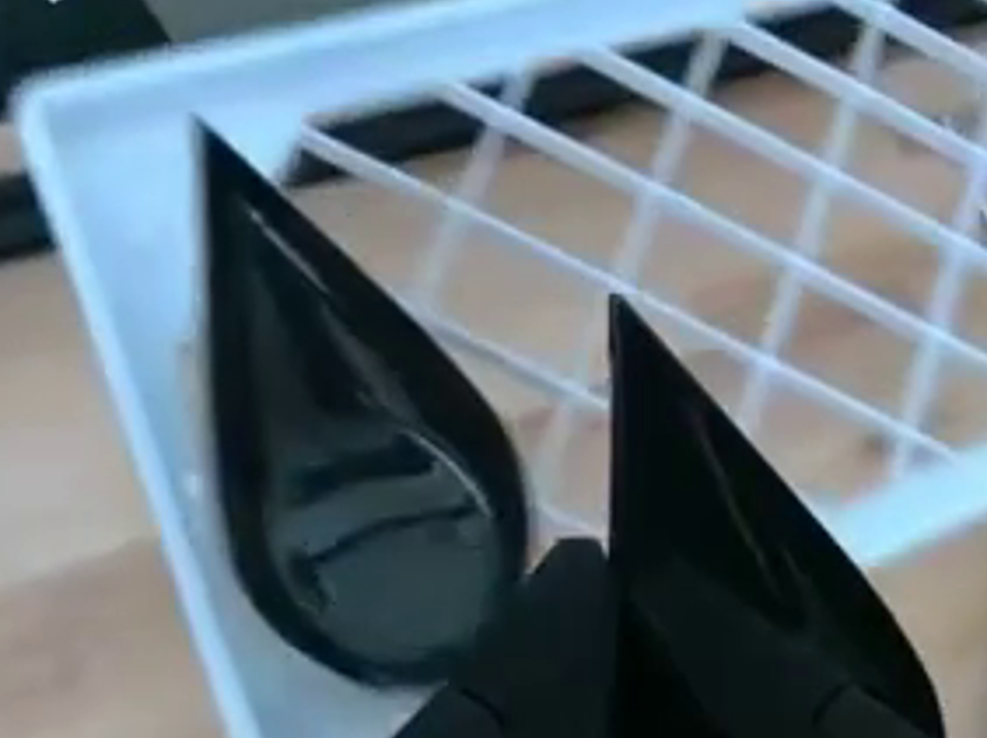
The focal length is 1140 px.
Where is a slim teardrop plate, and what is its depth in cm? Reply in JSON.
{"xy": [348, 477], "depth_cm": 19.5}
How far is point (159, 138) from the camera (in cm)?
21.8
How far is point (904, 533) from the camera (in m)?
0.231
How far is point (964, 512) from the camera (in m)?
0.235
